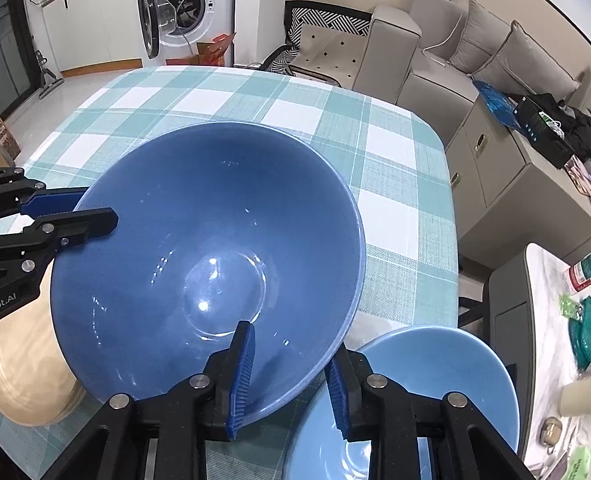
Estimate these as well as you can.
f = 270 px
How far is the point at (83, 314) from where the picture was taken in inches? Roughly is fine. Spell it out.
five inches
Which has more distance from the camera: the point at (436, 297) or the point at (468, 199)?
the point at (468, 199)
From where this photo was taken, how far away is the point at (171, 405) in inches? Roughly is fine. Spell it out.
two inches
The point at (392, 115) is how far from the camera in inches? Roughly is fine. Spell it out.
sixteen inches
